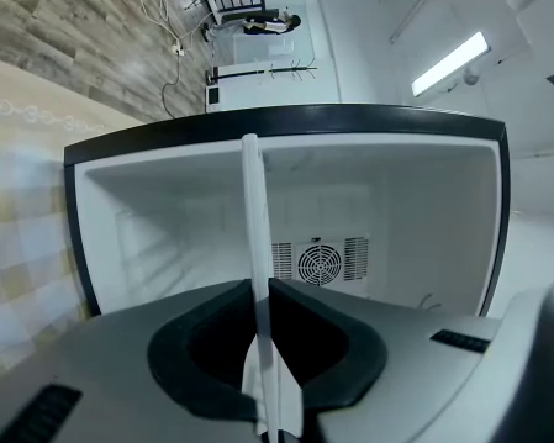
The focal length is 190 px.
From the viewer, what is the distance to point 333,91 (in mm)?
2587

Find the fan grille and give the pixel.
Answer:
[321,264]

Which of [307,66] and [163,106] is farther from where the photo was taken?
[307,66]

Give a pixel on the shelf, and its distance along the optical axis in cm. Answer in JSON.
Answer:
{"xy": [251, 201], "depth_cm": 9.3}

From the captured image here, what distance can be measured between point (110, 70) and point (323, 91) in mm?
2944

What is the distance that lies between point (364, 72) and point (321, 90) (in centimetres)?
91.8

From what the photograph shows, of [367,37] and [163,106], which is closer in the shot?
[163,106]

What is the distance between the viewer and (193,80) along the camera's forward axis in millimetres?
1838

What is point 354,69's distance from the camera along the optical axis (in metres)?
2.460

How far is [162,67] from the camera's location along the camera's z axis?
4.016 feet

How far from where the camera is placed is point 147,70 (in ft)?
3.435

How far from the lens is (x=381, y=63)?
240.7cm

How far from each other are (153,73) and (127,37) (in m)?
0.408

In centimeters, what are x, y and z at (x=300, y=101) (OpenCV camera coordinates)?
(41.7, -191.8, 261.6)

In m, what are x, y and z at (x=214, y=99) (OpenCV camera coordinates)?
(-0.948, -1.840, 2.331)

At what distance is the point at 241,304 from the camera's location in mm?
95

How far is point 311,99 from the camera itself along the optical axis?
2.612 meters

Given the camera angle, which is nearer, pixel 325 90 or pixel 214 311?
pixel 214 311

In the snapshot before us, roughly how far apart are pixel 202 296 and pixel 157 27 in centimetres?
238.8
